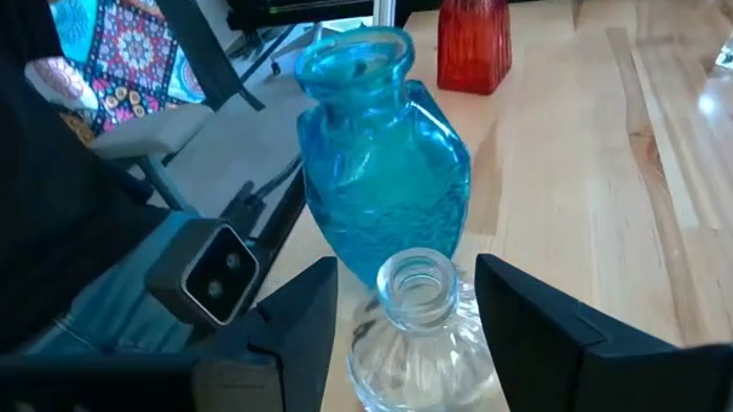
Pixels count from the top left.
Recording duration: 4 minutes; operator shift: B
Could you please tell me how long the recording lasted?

4 minutes

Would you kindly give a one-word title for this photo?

Glassware

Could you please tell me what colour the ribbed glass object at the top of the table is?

Red

Which one is deeper in the image, the teal vase at pixel (381, 168) or pixel (185, 34)? Tell me briefly.

That would be pixel (185, 34).

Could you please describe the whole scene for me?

A dark two-fingered gripper is positioned around the neck of a clear glass bottle on a light wooden table. Other coloured glass pieces stand further back on the table. To the left, a person in jeans sits near a camera-like device, with a colourful patterned fabric in the background.

